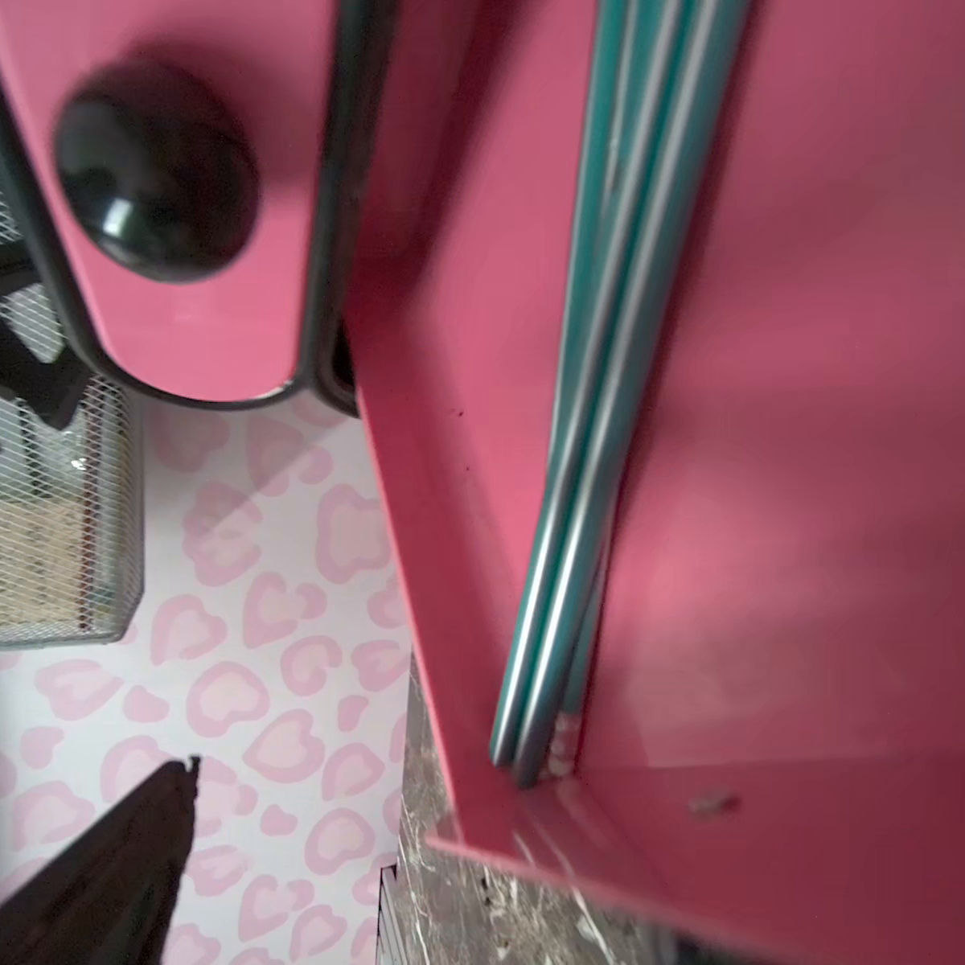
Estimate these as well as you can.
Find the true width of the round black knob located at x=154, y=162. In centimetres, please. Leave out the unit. 3
